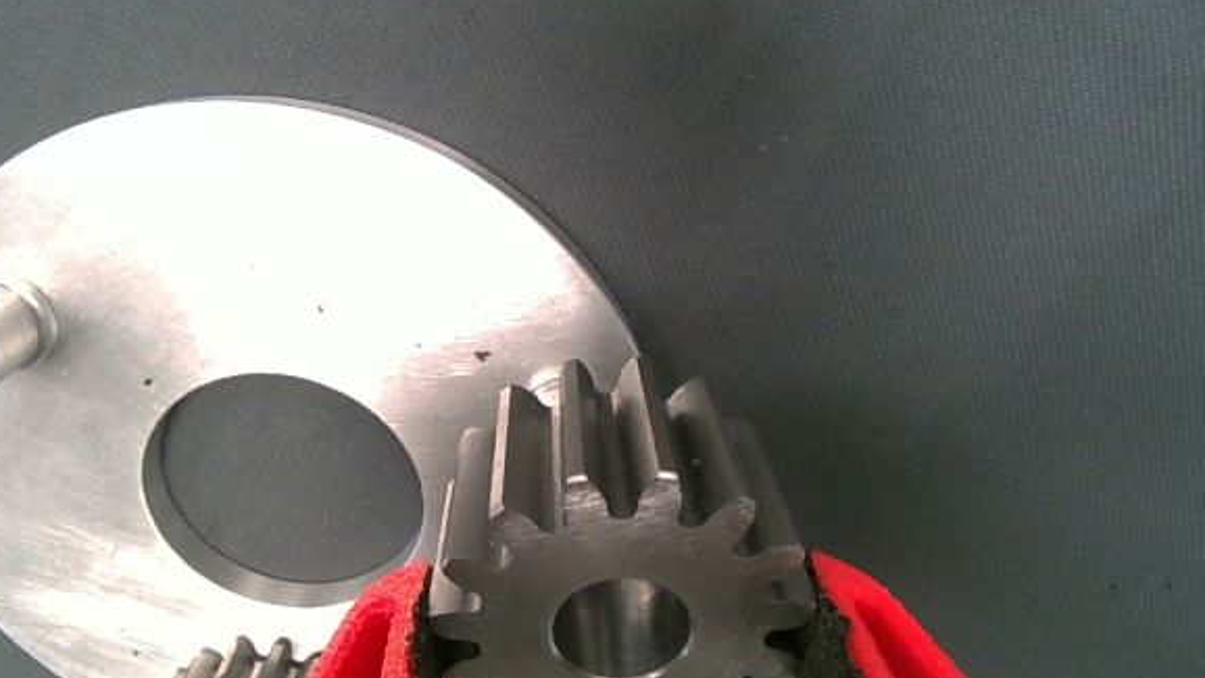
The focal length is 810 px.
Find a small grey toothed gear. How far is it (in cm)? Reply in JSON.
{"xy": [618, 562], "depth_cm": 8.1}
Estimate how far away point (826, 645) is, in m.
0.081
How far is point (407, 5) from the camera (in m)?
0.113
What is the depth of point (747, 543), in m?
0.083
